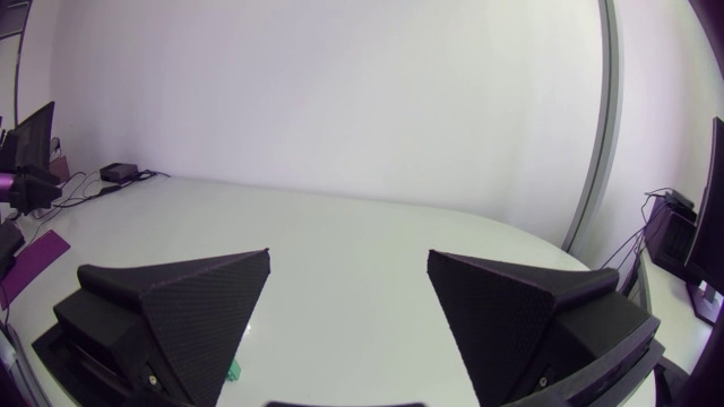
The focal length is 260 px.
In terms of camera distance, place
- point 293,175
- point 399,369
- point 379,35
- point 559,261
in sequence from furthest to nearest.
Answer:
point 293,175
point 379,35
point 559,261
point 399,369

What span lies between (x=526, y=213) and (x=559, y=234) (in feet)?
0.704

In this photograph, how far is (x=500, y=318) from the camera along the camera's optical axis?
5.9 centimetres

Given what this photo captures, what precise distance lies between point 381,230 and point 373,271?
0.163 metres

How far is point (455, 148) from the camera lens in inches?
27.33

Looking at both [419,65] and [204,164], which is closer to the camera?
[419,65]

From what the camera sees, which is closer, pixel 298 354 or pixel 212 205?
pixel 298 354

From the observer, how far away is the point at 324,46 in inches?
25.12

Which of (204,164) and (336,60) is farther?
(204,164)

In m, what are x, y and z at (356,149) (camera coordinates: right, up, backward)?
(0.013, 0.117, -0.738)

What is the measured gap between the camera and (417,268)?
480 millimetres

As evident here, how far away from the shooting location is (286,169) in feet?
2.600

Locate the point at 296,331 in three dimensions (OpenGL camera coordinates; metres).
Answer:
(-0.080, -0.204, -0.326)

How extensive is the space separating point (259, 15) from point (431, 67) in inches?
21.07

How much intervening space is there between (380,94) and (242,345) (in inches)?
25.74

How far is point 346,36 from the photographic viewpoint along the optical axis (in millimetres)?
619

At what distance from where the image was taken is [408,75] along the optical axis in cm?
63.9

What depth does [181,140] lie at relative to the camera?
31.95 inches

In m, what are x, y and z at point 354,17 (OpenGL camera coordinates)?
(0.006, 0.476, -0.595)

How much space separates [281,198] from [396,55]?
0.529 meters

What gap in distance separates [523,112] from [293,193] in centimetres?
75.1

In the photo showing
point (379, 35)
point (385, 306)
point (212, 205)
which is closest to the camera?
point (385, 306)

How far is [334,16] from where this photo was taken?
0.599 meters
